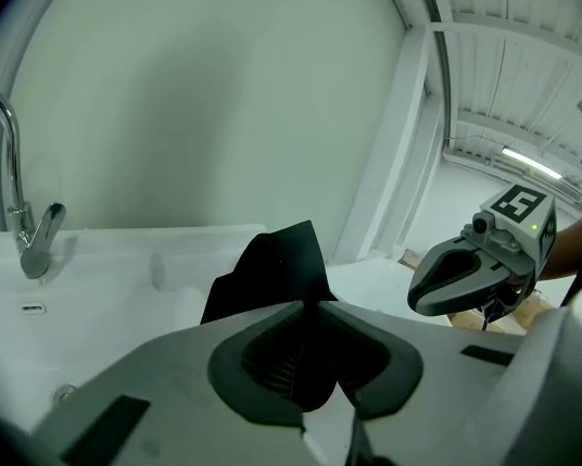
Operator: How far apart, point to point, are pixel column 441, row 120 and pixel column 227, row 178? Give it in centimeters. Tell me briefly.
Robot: Taking depth into account, pixel column 441, row 120 and pixel column 227, row 178 are 315.6 cm apart.
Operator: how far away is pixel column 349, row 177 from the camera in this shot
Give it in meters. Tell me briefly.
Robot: The distance from the camera to pixel column 349, row 177 is 0.900 m.
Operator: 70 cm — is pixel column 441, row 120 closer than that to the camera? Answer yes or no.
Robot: no
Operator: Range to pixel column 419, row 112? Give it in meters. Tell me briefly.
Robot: The distance between the lens and pixel column 419, row 112 is 1.240 m.
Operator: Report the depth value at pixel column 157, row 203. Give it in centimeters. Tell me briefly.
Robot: In this image, the depth of pixel column 157, row 203 is roughly 37.6 cm.
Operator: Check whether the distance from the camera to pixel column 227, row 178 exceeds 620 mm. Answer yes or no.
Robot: no
